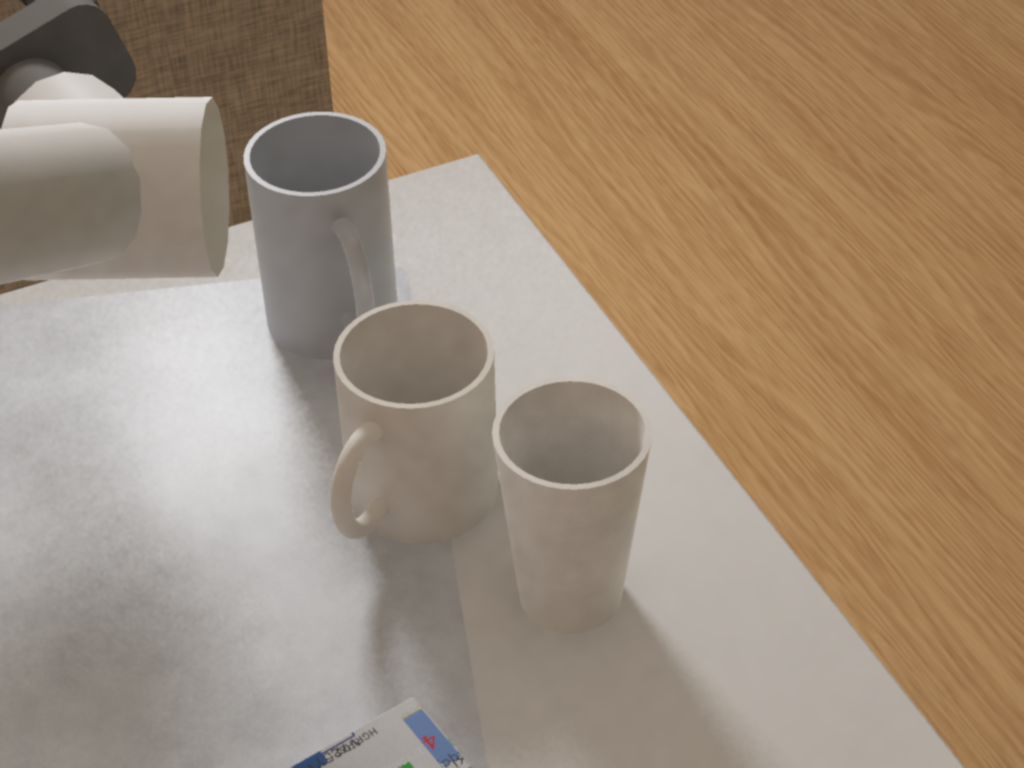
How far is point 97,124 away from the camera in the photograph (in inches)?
30.73

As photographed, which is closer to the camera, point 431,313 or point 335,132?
point 431,313

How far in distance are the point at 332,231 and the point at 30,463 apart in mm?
202

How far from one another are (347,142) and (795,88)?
4.469 feet

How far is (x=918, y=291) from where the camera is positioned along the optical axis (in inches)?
78.19

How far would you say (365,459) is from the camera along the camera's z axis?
2.924ft

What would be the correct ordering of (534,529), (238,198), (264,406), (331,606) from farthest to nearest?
(238,198)
(264,406)
(331,606)
(534,529)

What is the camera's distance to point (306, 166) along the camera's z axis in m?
1.018

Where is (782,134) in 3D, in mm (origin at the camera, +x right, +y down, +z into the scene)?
(326, -300, 2201)

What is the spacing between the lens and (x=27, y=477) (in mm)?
959

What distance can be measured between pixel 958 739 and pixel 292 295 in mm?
831

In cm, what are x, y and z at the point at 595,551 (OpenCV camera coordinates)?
(3.8, 7.6, 83.1)

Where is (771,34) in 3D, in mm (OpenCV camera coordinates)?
(335, -452, 2362)

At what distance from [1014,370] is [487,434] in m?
1.128

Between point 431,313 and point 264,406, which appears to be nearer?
point 431,313

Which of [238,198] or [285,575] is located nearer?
[285,575]

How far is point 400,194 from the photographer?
1.133m

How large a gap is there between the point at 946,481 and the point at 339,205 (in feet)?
3.250

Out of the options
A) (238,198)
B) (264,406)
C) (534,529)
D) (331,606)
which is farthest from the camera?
(238,198)

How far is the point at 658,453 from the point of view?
96.5 cm

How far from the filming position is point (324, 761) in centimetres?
78.1

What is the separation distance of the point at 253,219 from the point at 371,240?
0.065m

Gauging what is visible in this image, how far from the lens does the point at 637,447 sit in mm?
837
